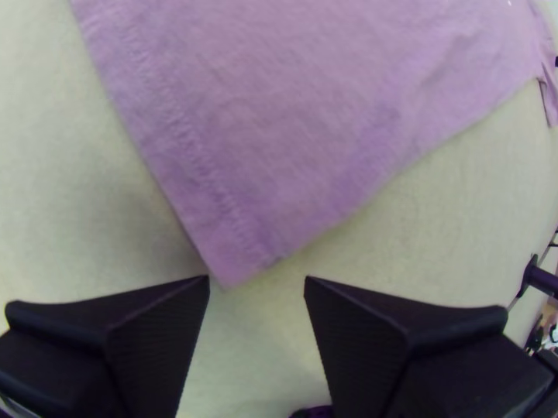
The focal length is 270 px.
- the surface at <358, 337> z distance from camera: 6.2 centimeters.
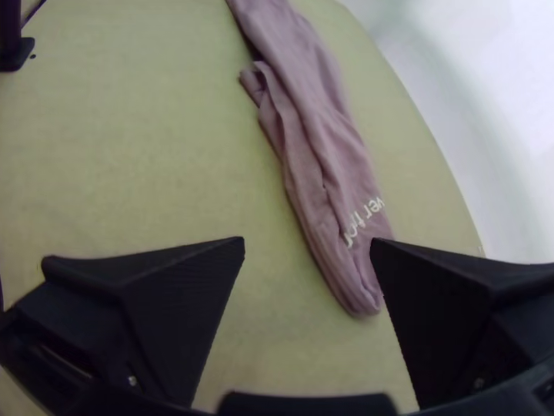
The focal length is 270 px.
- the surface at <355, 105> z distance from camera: 36.5 centimeters.
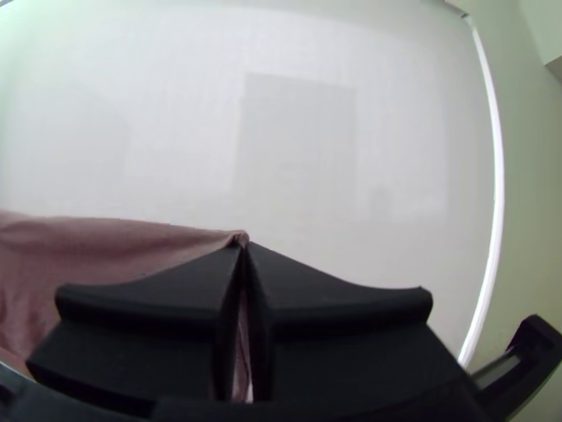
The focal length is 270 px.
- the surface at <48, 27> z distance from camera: 39.1 centimeters.
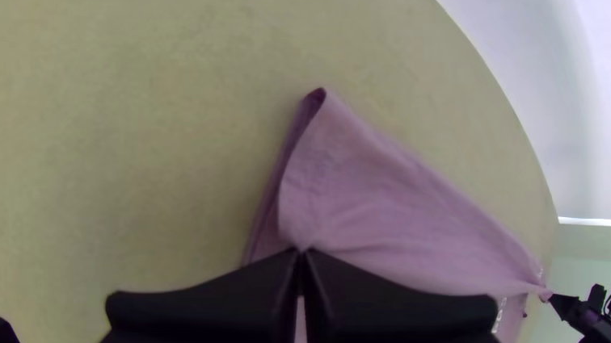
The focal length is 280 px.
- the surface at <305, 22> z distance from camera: 17.3 centimeters.
